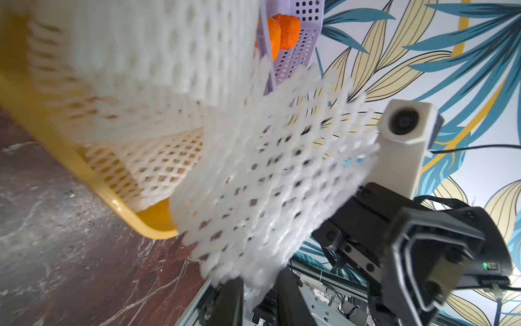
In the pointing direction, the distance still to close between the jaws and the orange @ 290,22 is 0.339 m.
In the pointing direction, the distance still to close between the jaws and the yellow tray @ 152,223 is 0.035 m.
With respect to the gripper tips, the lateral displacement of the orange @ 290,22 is 0.055 m to the right.
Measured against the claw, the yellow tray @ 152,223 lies left.
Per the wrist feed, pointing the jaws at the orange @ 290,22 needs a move up.
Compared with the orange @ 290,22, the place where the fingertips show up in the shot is lower.
